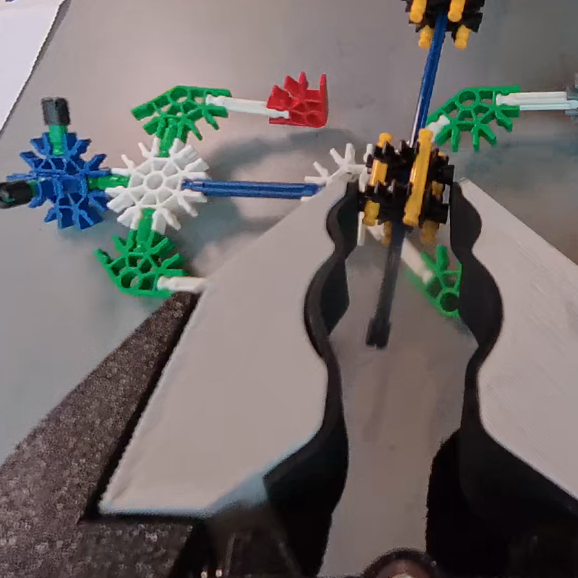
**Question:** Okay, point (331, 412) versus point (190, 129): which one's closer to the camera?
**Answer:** Point (331, 412).

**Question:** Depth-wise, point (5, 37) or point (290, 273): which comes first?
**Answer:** Point (290, 273).

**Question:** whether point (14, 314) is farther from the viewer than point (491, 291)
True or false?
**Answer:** True.

